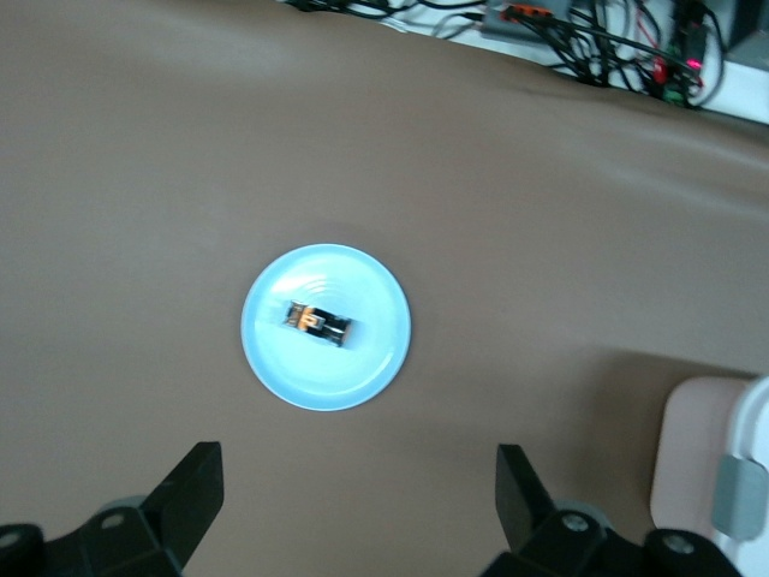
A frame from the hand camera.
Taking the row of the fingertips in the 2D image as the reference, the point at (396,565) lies below it.
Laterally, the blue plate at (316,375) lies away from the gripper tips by 3in to the left.
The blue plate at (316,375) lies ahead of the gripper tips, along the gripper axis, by 14in.
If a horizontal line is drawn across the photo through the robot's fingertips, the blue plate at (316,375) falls above it.
